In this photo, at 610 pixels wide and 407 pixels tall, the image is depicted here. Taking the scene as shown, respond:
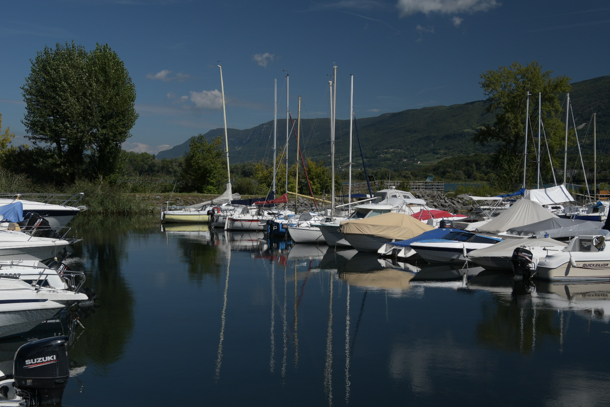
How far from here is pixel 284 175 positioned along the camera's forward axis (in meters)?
55.0

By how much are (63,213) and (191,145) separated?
35.2 m

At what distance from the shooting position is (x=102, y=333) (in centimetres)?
1095

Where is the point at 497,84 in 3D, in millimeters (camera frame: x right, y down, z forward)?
(21434, -13153, 53969)

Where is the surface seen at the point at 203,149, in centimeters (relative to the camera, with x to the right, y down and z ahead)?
(-1209, -642, 5769)

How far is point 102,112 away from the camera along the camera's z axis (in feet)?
150

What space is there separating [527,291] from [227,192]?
2806 cm

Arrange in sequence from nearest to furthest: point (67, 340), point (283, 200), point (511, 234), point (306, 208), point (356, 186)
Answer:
1. point (67, 340)
2. point (511, 234)
3. point (283, 200)
4. point (306, 208)
5. point (356, 186)

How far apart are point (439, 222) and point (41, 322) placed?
22580 millimetres

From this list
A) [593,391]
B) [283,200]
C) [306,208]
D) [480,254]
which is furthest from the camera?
[306,208]

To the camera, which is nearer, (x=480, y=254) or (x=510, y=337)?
(x=510, y=337)

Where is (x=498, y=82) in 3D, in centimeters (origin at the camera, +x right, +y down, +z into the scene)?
(2151, -1347, 5406)

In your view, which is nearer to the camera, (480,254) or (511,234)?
(480,254)

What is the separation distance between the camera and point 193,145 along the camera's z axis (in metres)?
57.9

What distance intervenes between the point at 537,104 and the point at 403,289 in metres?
46.4

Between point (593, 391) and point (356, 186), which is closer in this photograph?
point (593, 391)

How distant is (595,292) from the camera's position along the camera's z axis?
15.3 metres

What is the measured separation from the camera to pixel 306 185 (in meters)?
56.8

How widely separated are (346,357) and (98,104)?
141ft

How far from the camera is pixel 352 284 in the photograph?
16672 mm

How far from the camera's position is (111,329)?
444 inches

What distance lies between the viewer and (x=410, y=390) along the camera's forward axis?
26.4ft

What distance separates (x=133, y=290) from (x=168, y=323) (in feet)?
14.0
